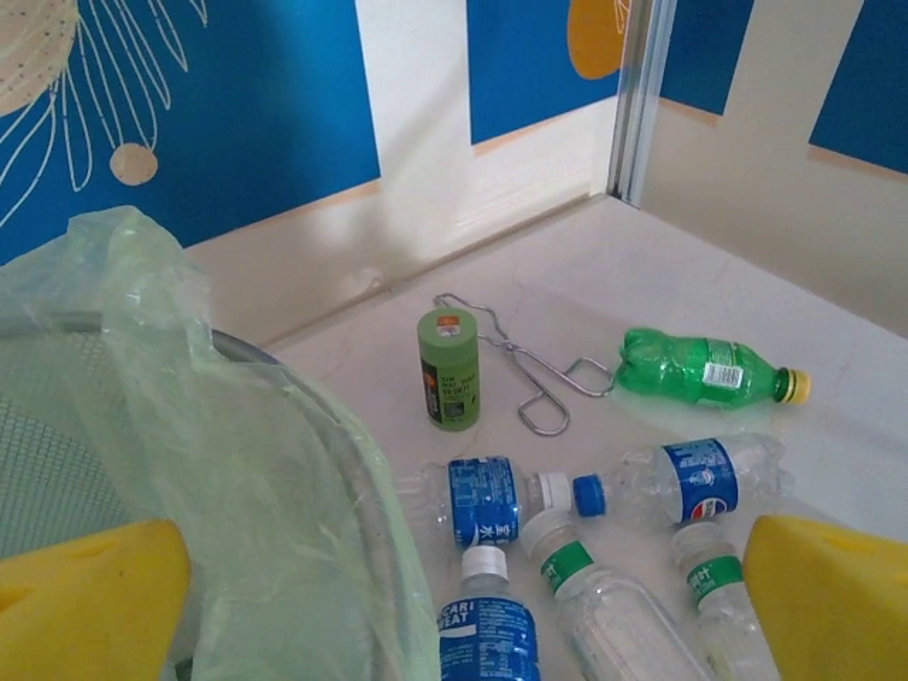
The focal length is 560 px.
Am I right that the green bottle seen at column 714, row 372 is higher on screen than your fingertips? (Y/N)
Y.
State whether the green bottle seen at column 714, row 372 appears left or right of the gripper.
It's right for the green bottle seen at column 714, row 372.
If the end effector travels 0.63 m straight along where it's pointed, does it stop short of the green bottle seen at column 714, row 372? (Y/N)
N
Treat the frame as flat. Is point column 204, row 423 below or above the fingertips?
Point column 204, row 423 appears above the fingertips in the frame.
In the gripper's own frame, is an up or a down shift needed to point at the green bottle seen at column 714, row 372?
Move the gripper down.
